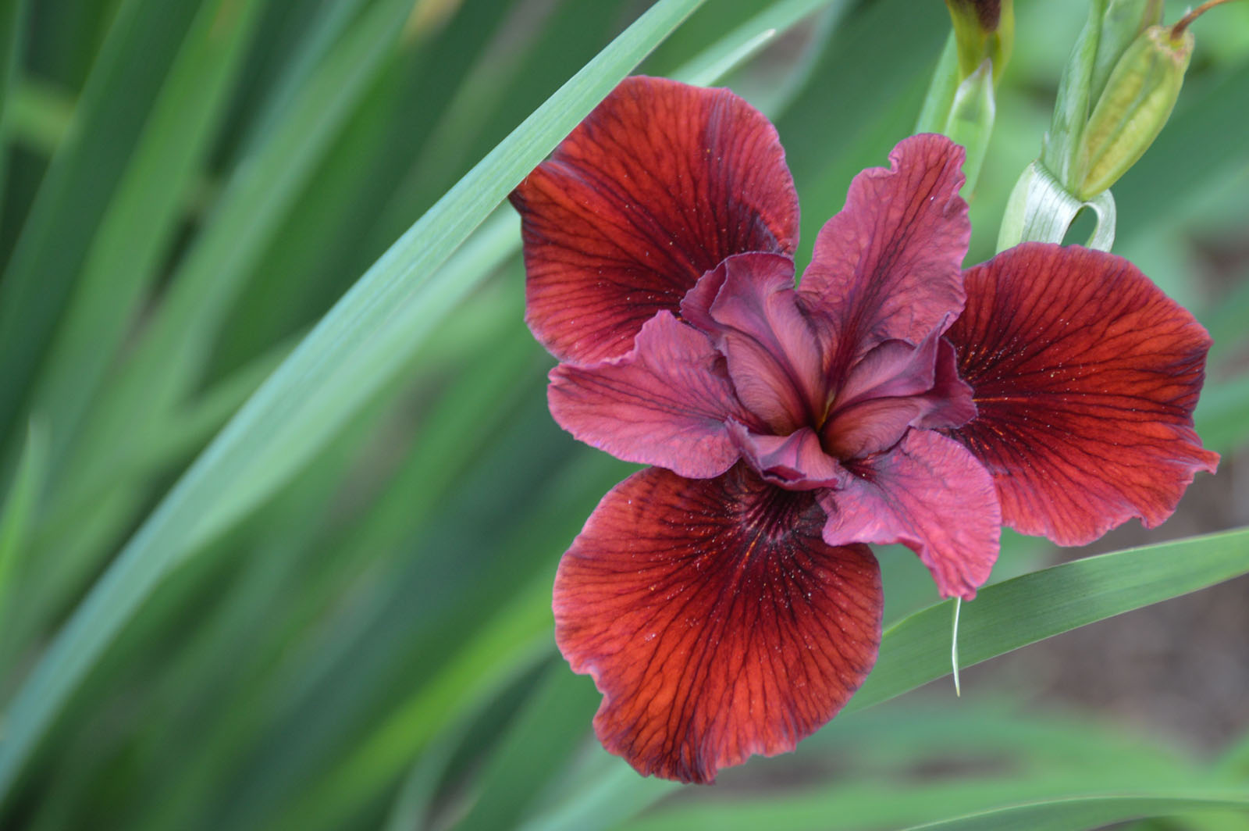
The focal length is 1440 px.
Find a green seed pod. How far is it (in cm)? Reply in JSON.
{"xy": [1132, 108], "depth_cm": 19.7}
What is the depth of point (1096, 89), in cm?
20.2
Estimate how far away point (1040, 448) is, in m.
0.197
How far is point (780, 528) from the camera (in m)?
0.199
